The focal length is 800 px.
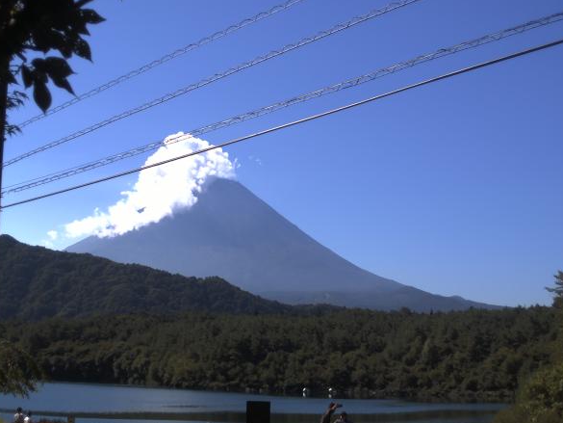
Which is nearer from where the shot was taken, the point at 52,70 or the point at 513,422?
the point at 52,70

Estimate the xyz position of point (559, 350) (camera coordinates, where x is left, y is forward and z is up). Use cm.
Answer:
(-1035, 2970, -516)

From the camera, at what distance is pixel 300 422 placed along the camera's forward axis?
37718 millimetres

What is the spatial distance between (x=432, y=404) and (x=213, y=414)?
25517 millimetres

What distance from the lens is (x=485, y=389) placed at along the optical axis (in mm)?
72583

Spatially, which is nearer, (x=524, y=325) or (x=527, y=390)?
(x=527, y=390)

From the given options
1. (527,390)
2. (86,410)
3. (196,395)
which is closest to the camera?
(527,390)

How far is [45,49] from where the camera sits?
14.1ft

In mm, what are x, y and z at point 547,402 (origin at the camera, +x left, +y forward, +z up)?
(-9527, 28638, -6835)

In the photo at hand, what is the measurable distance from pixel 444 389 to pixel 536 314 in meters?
11.8

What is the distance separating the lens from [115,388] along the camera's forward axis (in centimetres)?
7443

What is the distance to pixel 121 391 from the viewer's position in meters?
69.6

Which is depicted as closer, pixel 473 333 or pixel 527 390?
pixel 527 390

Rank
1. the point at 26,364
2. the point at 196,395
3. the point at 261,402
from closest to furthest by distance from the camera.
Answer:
1. the point at 261,402
2. the point at 26,364
3. the point at 196,395

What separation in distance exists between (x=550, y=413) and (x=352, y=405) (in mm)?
31225

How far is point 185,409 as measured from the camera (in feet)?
167

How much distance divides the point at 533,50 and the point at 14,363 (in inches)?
659

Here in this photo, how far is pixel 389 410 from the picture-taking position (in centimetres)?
5072

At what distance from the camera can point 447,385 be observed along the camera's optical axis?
76.4 metres

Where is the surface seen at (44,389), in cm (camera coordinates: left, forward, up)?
(2074, 7008, -1560)

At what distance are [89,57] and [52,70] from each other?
10.9 inches

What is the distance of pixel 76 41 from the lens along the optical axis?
171 inches

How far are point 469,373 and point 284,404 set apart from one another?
1002 inches
